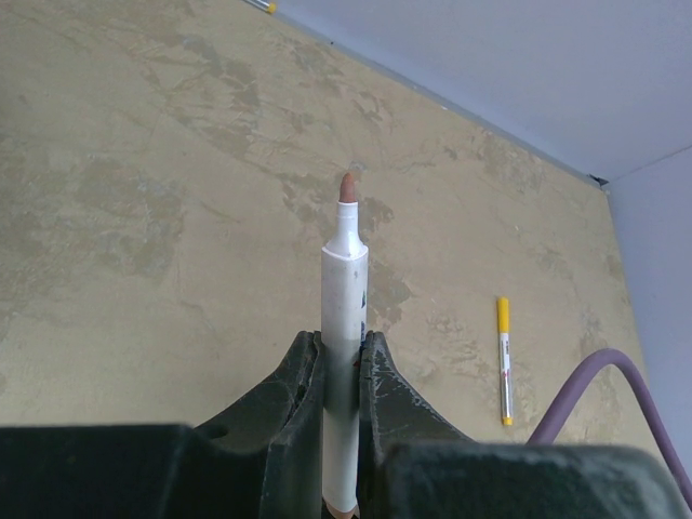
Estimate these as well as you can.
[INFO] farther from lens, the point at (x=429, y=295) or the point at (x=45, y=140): point at (x=429, y=295)
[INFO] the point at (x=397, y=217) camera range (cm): 49.0
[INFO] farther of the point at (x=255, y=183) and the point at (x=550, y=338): point at (x=550, y=338)
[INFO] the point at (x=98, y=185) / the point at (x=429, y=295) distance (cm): 31.3
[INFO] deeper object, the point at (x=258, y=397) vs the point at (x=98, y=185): point at (x=98, y=185)
